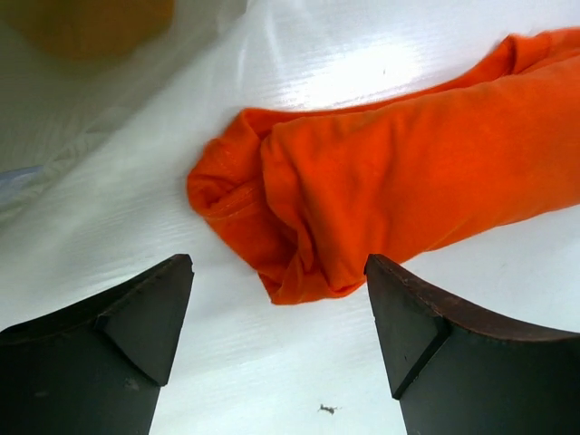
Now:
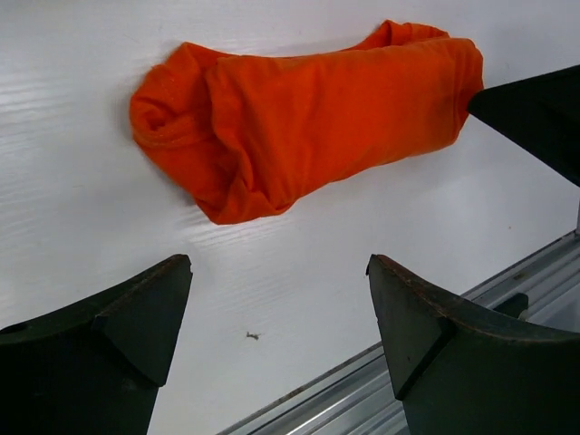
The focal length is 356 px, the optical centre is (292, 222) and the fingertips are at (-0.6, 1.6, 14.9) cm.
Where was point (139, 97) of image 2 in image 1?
[195, 175]
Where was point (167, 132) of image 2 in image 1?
[221, 208]
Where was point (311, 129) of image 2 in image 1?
[384, 198]
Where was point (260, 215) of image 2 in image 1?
[321, 297]
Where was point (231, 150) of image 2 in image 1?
[288, 226]
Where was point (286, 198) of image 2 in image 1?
[352, 279]
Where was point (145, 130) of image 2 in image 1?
[200, 208]
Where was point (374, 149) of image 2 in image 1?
[477, 215]
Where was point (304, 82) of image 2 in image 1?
[374, 144]
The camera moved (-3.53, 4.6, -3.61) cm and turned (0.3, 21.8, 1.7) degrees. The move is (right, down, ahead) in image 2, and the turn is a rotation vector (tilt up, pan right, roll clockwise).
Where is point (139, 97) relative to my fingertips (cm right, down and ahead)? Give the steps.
Match in image 1: (195, 175)
Lens distortion: small
Without the rotation = (195, 175) rotated by (-0.3, -21.8, -1.7) degrees = (22, 173)
Disparity in x = 22 − 139 = -117 px
Pixels from centre = 22 − 292 = -270 px
Depth = (focal length × move right − pixels from centre × move ahead) ÷ disparity = (356 × (-3.53) − (-270) × (-3.61)) ÷ (-117) = (-1256.68 − 974.7) ÷ (-117) = -2231.38 ÷ (-117) = 19.1 cm
Right of the camera = (x − centre x) × depth ÷ focal length = (139 − 292) × 19.1 ÷ 356 = -8.2 cm
Down from the camera = (y − centre y) × depth ÷ focal length = (97 − 222) × 19.1 ÷ 356 = -6.7 cm
Offset = (right, down, depth) − fingertips = (-8.2, -6.7, 19.1) − (-0.6, 1.6, 14.9) = (-7.6, -8.3, 4.2) cm
Would the fingertips close on that exact spot? no
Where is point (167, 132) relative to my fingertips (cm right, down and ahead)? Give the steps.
Match in image 1: (221, 208)
Lens distortion: small
Without the rotation = (221, 208) rotated by (-0.3, -21.8, -1.7) degrees = (60, 212)
Disparity in x = 60 − 167 = -107 px
Pixels from centre = 60 − 292 = -232 px
Depth = (focal length × move right − pixels from centre × move ahead) ÷ disparity = (356 × (-3.53) − (-232) × (-3.61)) ÷ (-107) = (-1256.68 − 837.52) ÷ (-107) = -2094.2 ÷ (-107) = 19.6 cm
Right of the camera = (x − centre x) × depth ÷ focal length = (167 − 292) × 19.6 ÷ 356 = -6.9 cm
Down from the camera = (y − centre y) × depth ÷ focal length = (132 − 222) × 19.6 ÷ 356 = -5.0 cm
Offset = (right, down, depth) − fingertips = (-6.9, -5.0, 19.6) − (-0.6, 1.6, 14.9) = (-6.3, -6.6, 4.7) cm
Would the fingertips close on that exact spot? no
